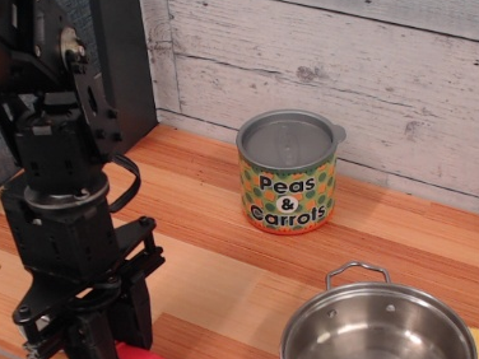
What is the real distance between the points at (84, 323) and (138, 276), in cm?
4.4
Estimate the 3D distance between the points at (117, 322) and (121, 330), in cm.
0.5
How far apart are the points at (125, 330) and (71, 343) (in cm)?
4.4
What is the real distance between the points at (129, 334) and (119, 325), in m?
0.008
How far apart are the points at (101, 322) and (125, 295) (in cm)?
2.9
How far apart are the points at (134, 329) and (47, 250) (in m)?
0.071
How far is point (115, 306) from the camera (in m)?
0.433
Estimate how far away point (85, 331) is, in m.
0.388
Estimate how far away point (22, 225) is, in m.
0.386
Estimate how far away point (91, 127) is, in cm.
35.0
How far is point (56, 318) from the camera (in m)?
0.391
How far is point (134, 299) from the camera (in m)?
0.418
